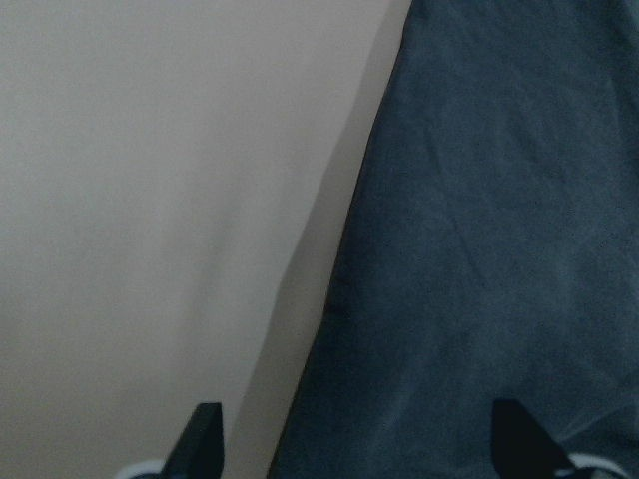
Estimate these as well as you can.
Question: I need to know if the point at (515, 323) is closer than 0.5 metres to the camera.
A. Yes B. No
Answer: A.

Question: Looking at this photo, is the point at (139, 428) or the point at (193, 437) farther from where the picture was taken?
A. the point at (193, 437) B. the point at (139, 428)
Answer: B.

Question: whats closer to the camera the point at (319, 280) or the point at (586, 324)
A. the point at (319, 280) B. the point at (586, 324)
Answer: A.

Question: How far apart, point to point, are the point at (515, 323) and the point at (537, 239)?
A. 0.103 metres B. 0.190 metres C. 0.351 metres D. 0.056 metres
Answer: D.

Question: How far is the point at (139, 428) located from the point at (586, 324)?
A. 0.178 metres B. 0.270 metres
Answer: B.

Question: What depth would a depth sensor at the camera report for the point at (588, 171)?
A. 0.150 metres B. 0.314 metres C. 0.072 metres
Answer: B.

